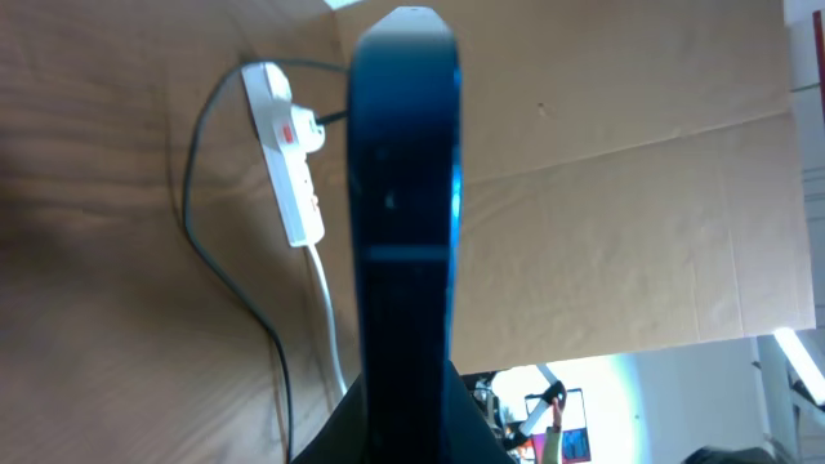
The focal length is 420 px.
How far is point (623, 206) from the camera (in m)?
0.82
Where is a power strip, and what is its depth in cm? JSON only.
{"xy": [290, 134], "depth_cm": 44.2}
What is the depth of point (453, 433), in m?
0.06
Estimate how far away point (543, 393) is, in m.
2.40
